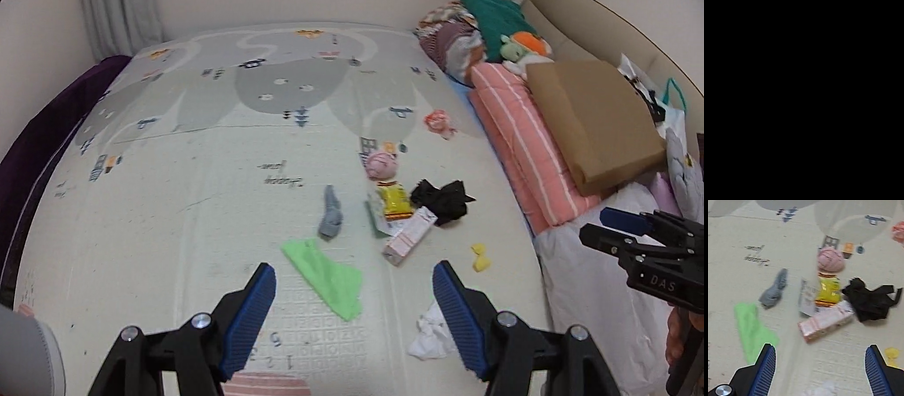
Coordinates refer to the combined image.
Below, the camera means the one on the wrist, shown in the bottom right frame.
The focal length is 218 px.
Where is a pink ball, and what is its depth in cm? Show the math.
Pixel: (830, 260)
Opposite edges: (817, 260), (845, 260)
Size in the image = 845 - 817 = 28 px
Real size ≈ 7.6 cm
Distance = focal length * real size / size in the image = 218 * 7.6 / 28 = 59.2 cm
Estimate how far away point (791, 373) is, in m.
0.46
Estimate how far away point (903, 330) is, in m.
0.50
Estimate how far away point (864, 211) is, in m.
0.72
